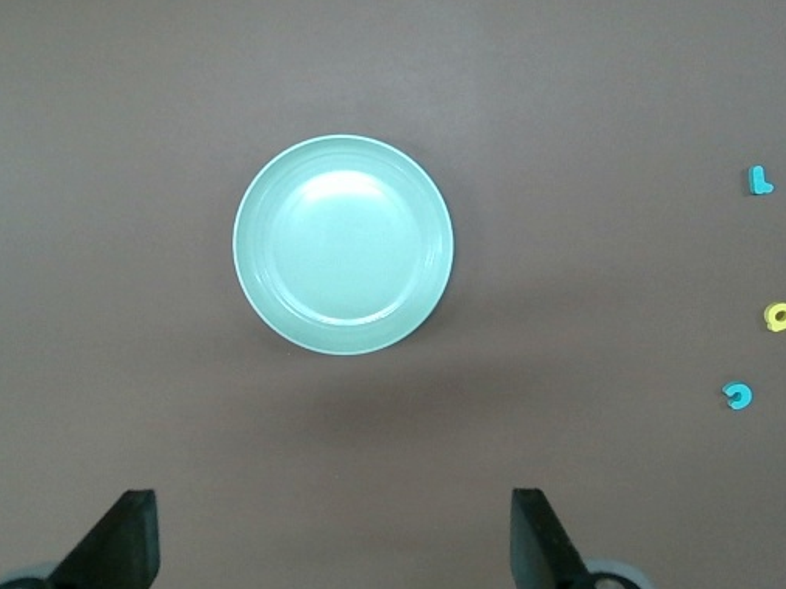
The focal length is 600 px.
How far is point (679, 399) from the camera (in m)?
0.569
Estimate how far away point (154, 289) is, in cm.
57.1
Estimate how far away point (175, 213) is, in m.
0.561
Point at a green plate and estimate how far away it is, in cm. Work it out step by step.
Location: (343, 222)
Edge pixels: (265, 167), (421, 322)
Size in pixels = sqrt((421 - 265)^2 + (322 - 167)^2) = 220 px
True size: about 19.7 cm
Depth = focal length * true size / size in pixels = 600 * 19.7 / 220 = 53.7 cm
